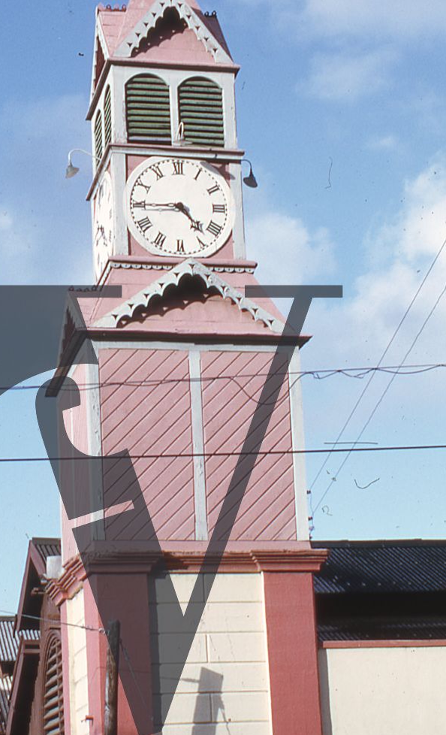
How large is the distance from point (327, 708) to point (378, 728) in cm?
66

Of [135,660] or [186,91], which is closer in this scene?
[135,660]

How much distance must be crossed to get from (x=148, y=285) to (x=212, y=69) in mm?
3458

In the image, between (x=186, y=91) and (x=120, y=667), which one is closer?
(x=120, y=667)

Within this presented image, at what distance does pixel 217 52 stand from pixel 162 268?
3.31 meters

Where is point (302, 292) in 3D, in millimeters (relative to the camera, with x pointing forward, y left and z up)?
(17800, -1016, 944)

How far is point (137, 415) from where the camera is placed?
54.8ft

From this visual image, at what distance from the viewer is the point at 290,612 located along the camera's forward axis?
16.1m

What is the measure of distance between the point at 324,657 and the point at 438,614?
3.12 meters

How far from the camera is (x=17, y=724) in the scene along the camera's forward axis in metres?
22.5

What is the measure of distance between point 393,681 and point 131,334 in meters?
5.28

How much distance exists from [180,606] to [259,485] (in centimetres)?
191

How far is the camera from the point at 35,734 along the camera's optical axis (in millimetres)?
20839

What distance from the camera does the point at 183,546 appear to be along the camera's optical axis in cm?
1614

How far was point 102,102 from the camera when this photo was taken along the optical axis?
1881 centimetres

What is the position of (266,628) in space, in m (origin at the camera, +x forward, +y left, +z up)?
(15.96, -0.52, -3.07)

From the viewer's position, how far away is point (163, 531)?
16.2 meters

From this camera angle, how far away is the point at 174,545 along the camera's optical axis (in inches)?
635

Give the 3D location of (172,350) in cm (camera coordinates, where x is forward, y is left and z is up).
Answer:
(1716, 63, 21)

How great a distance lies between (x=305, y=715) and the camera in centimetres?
1566
